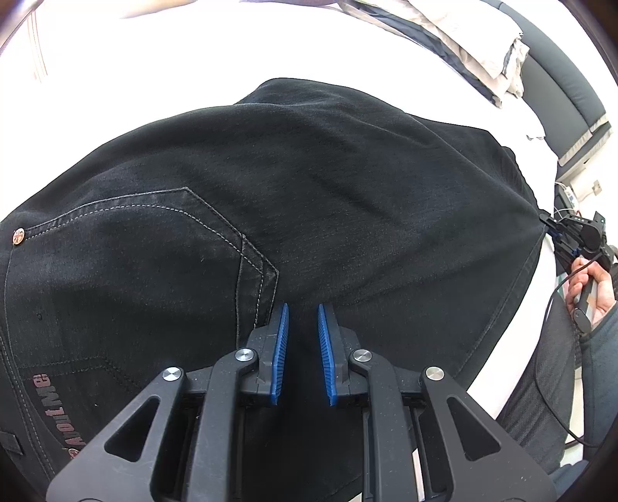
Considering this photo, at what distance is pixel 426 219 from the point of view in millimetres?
176

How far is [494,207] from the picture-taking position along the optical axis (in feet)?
0.642

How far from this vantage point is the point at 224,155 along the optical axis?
0.144m

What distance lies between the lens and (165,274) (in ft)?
0.362

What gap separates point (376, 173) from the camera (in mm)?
176

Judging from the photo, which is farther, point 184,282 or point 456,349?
point 456,349

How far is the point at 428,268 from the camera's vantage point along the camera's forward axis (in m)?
0.170

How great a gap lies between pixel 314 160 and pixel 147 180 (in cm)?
11.5

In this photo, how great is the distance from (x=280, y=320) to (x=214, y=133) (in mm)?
127

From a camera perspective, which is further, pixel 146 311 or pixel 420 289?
pixel 420 289

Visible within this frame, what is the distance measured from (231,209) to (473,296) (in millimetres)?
206

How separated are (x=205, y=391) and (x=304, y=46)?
0.488m

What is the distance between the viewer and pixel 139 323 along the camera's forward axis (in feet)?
0.323

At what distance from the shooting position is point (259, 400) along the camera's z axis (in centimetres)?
6.2

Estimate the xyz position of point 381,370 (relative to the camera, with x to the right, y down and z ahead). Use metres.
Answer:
(0.024, 0.038, 0.067)

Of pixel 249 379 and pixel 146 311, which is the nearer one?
pixel 249 379

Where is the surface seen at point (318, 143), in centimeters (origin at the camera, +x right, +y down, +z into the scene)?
(1.0, -7.9, 16.5)

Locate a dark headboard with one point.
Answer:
[556,89]
